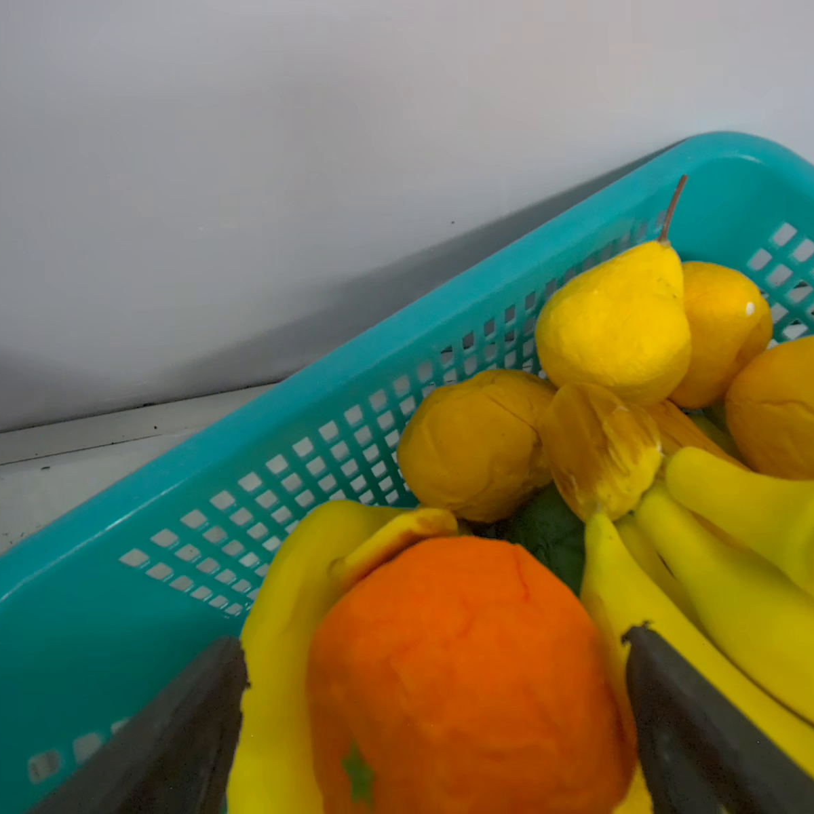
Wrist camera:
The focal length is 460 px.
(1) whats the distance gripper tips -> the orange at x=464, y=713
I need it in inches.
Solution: 0.6
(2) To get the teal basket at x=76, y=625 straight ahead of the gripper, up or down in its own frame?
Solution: down
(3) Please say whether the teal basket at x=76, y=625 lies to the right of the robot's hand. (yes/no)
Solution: No.
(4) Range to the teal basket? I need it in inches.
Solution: 5.7
